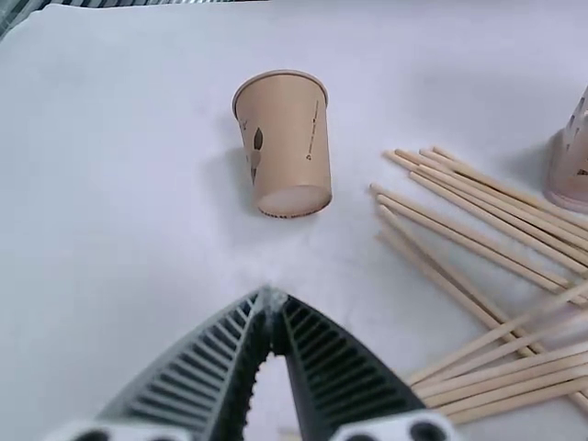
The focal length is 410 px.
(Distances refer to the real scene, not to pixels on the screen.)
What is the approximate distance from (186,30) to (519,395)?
1.430ft

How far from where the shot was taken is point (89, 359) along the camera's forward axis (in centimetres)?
27.7

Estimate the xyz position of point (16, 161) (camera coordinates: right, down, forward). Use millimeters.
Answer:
(-257, -55, 385)

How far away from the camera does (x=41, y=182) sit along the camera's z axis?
0.366 meters

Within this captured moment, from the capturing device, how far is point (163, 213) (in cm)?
32.7

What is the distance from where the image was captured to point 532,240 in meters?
0.268

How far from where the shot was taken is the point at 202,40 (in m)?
0.428

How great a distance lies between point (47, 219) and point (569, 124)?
1.297ft

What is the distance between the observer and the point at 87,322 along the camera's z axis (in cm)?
29.0

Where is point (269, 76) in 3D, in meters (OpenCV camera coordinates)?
(-0.017, -0.096, 0.279)

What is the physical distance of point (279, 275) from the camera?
285mm

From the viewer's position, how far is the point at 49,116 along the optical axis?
16.10 inches

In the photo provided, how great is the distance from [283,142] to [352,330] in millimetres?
126

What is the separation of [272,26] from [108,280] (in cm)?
29.0

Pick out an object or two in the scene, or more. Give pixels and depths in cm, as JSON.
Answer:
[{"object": "standing cup", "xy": [282, 143], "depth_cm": 26.6}, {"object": "table", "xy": [109, 185], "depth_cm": 35.1}]

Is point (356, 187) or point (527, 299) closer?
point (527, 299)

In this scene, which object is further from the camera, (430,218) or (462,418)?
(430,218)

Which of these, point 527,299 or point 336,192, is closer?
point 527,299
